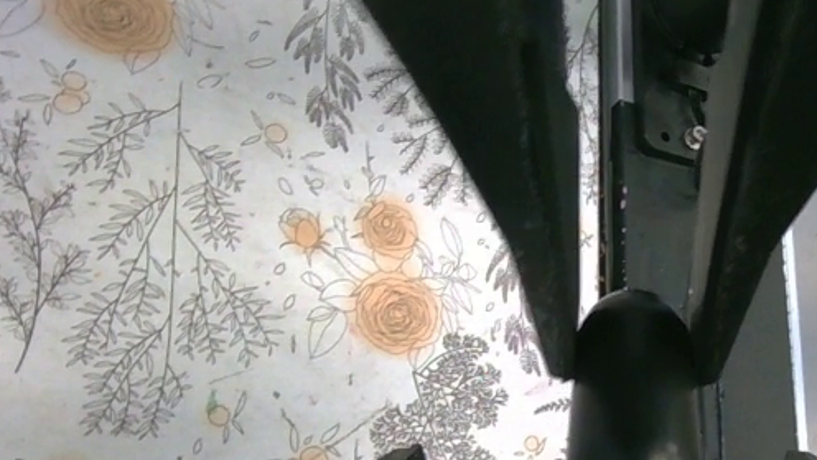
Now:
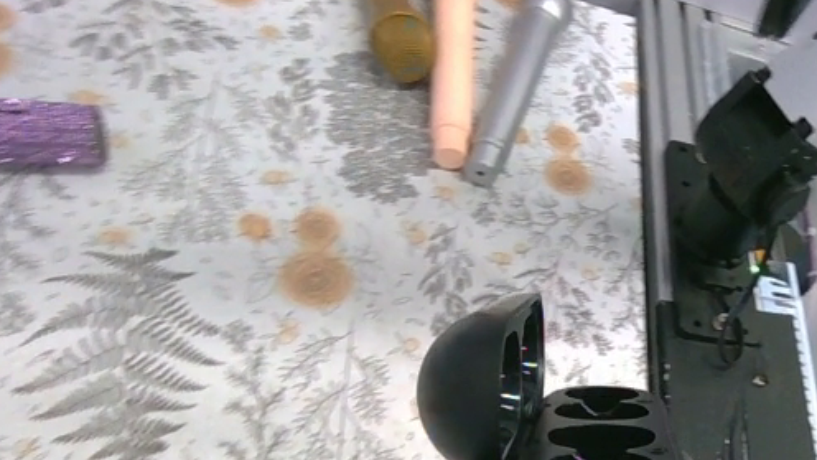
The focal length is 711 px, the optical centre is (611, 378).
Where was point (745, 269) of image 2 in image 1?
[723, 68]
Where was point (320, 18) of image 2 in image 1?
out of view
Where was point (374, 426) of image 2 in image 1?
[225, 252]
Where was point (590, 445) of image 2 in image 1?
moved
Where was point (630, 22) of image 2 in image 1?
out of view
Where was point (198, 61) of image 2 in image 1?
out of view
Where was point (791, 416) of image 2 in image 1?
[763, 263]
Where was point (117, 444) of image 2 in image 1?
out of view
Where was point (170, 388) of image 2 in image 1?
out of view
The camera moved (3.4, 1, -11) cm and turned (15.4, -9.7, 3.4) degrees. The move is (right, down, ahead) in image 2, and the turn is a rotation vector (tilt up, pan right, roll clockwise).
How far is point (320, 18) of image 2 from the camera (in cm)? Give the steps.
In image 1: out of view, so can't triangulate
Depth ≈ 57.5 cm
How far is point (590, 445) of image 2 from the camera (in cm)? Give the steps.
In image 1: it moved, so can't triangulate
Depth ≈ 12.0 cm
